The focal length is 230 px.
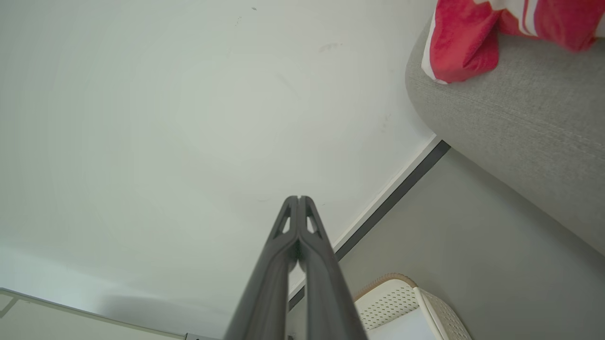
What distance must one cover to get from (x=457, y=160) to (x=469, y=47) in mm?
469

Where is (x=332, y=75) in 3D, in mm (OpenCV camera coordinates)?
(66, -253, 513)

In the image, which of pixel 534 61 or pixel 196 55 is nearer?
pixel 534 61

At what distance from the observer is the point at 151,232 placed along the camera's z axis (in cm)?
72.7

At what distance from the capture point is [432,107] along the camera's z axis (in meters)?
0.33

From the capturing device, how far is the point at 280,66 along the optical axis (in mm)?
497

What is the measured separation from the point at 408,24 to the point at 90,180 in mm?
870

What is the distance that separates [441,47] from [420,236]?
1.601ft

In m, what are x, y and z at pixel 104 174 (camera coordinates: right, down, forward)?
(-0.530, -0.039, 0.604)

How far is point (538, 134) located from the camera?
18.4cm

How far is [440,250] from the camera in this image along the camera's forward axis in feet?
1.80

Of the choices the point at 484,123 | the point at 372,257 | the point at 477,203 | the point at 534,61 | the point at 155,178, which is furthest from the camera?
the point at 372,257

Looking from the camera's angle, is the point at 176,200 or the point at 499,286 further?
the point at 176,200

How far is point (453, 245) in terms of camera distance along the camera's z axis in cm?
52.4

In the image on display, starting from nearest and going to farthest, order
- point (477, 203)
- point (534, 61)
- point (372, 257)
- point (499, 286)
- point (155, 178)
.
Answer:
point (534, 61)
point (499, 286)
point (477, 203)
point (155, 178)
point (372, 257)

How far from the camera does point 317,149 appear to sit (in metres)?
0.61

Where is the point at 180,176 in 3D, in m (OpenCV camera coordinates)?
(-0.330, -0.034, 0.625)

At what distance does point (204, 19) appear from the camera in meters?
0.44

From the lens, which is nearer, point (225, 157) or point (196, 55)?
point (196, 55)

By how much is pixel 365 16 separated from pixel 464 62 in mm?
327

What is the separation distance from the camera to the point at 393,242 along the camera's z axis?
2.231 ft

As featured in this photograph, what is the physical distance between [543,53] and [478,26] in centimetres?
6.0

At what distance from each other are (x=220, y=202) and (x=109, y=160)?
0.29 metres
